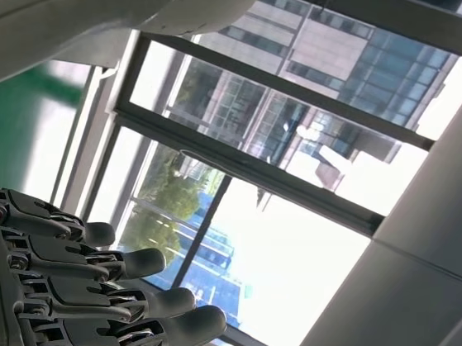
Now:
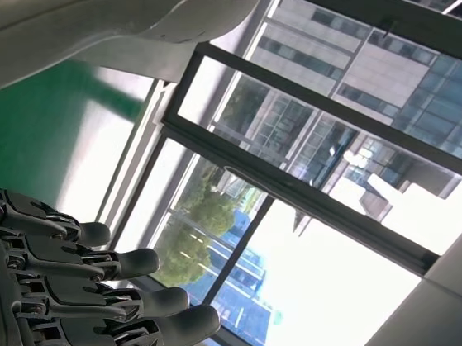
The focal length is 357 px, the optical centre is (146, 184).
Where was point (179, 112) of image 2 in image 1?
[131, 100]
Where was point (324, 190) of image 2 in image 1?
[281, 165]
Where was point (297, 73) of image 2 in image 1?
[246, 53]
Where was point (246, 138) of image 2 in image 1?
[203, 121]
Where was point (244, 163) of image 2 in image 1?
[201, 145]
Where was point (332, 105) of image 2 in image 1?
[281, 82]
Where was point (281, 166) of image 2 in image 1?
[239, 146]
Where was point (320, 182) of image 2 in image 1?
[277, 157]
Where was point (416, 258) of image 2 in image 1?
[364, 220]
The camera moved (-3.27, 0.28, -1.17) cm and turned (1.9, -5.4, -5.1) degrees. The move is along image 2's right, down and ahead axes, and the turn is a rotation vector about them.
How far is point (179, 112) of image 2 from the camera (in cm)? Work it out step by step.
Match in image 1: (131, 100)
Lens distortion: small
Corrected for the turn = (131, 100) rotated by (-1.9, 5.4, 5.1) degrees = (172, 113)
Shift in x = 172 - 179 = -7 px, too small to triangulate
Estimated depth ≈ 278.0 cm
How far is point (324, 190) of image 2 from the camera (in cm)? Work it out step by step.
Match in image 1: (281, 165)
Lens distortion: small
Corrected for the turn = (281, 165) rotated by (-1.9, 5.4, 5.1) degrees = (322, 190)
Shift in x = 322 - 324 = -2 px, too small to triangulate
Estimated depth ≈ 247.7 cm
